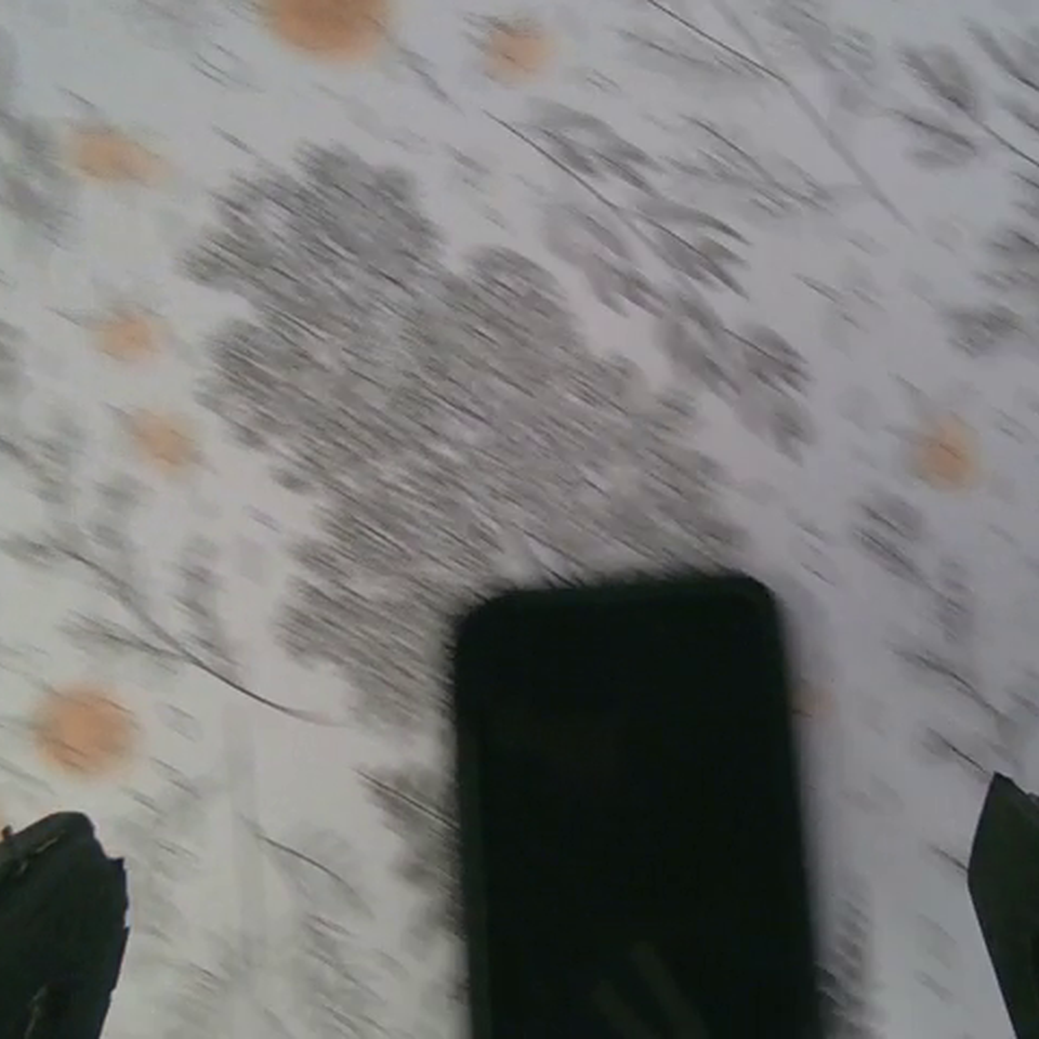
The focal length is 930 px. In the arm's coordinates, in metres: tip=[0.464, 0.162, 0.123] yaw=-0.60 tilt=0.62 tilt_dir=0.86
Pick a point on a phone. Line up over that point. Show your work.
Phone: pixel (639, 931)
Spot straight below the gripper: (532, 770)
Error right in the picture ≈ 0.023 m
Error up in the picture ≈ -0.034 m
Picture right, in the arm's axes = (cos(yaw), sin(yaw)) = (cos(-0.60), sin(-0.60)) = (0.825, -0.565)
Picture up, in the arm's axes = (-sin(yaw), cos(yaw)) = (0.565, 0.825)
Move = error right · picture right + error up · picture up = 0.023 · (0.825, -0.565) + (-0.034) · (0.565, 0.825) = (0.000, -0.041) m
Goal = tip + move = (0.464, 0.162) + (0.000, -0.041) = (0.464, 0.121) m
Distance to move = √(0.000² + (-0.041)²) = 0.041 m
Lined up to begin with (within 0.02 m)? 0.041 ≥ 0.02, so no
